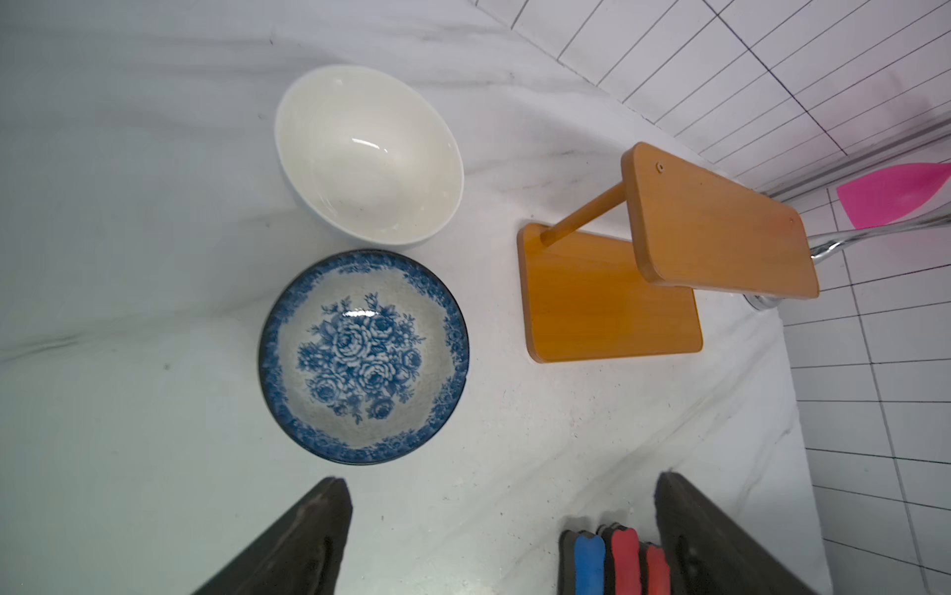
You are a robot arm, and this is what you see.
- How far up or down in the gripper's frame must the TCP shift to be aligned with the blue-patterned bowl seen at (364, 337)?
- 4.4 cm down
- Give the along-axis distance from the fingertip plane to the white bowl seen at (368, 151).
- ~23.0 cm
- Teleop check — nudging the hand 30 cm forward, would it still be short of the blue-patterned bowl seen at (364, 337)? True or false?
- False
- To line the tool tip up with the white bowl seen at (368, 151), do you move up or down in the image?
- Up
